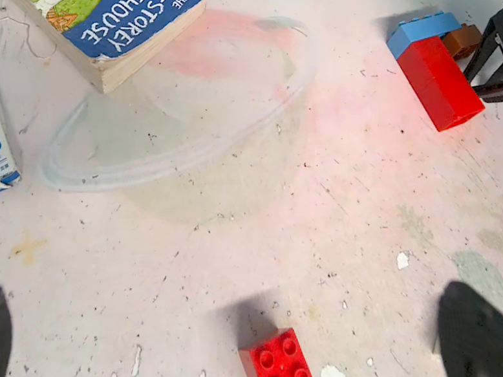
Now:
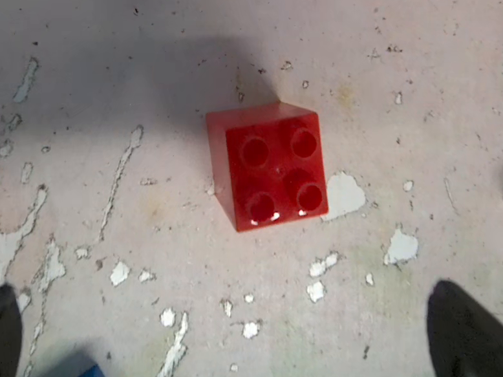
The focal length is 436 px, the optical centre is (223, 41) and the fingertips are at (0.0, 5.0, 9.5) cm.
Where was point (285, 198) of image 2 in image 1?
out of view
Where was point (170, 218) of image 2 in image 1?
out of view
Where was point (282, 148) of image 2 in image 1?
[280, 353]
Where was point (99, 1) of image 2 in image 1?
[167, 299]
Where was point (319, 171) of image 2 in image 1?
[304, 360]
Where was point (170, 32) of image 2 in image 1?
[207, 304]
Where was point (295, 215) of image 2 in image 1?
out of view
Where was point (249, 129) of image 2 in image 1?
[261, 348]
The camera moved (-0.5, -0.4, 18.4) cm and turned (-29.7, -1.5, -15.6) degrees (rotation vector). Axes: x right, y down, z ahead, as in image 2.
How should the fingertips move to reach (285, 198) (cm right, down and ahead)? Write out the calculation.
Same point in image 1: out of view, so can't triangulate
Depth by eye ≈ 13.9 cm
Right of the camera ≈ 2.0 cm
Down from the camera ≈ 4.6 cm
From the fingertips = (right, down, depth) − fingertips = (2.0, 4.6, 13.9) − (0.0, 5.0, 9.5) = (2.0, -0.4, 4.4) cm
Would closing now pinch that exact spot? no
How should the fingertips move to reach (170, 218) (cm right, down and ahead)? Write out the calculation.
Same point in image 1: out of view, so can't triangulate
Depth by eye ≈ 16.8 cm
Right of the camera ≈ -2.0 cm
Down from the camera ≈ 6.4 cm
From the fingertips = (right, down, depth) − fingertips = (-2.0, 6.4, 16.8) − (0.0, 5.0, 9.5) = (-2.0, 1.4, 7.3) cm
Would closing now pinch that exact spot? no
